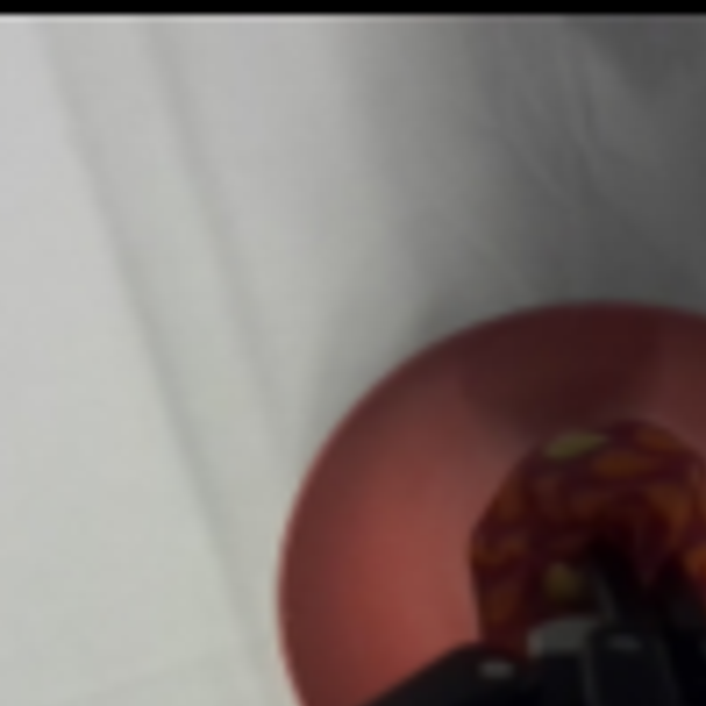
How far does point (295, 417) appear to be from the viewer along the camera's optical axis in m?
0.292

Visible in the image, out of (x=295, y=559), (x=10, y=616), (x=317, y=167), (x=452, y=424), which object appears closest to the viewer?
(x=295, y=559)

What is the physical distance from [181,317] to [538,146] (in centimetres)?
12.6

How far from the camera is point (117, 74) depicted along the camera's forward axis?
29.0 centimetres

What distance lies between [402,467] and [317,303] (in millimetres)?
60

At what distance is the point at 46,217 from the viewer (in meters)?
0.304

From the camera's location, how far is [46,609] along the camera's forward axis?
32.9 centimetres

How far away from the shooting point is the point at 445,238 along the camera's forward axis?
270 millimetres

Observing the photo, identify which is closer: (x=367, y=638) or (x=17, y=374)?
(x=367, y=638)

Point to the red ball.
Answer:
(609, 517)

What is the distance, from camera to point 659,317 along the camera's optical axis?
0.198 m

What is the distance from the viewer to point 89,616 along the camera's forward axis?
0.325m

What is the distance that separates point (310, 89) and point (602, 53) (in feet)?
0.283

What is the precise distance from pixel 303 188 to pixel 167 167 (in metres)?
0.044

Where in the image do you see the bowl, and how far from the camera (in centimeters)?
[402,559], 27.7 centimeters

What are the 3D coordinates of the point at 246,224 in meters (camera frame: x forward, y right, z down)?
(0.287, -0.032, -0.039)

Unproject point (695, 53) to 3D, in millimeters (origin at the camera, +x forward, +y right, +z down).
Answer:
(244, 96, -84)

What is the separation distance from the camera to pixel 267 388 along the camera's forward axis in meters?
0.293

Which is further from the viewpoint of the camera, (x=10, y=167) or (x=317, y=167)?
(x=10, y=167)
